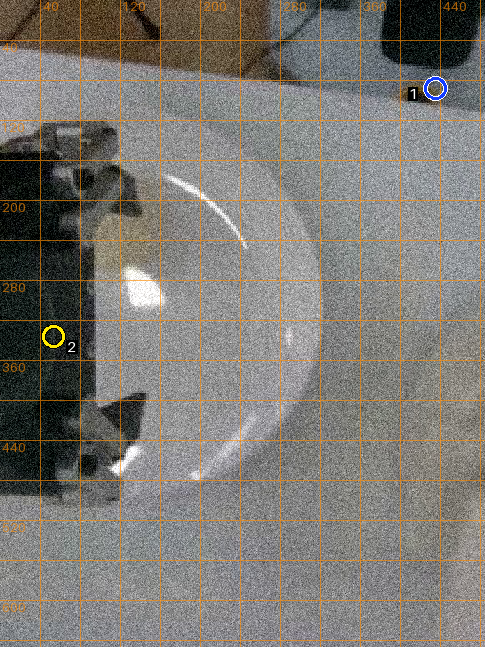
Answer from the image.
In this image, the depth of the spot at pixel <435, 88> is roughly 804 mm.
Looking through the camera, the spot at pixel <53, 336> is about 137 mm away.
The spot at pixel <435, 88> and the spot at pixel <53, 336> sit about 914 mm from each other.
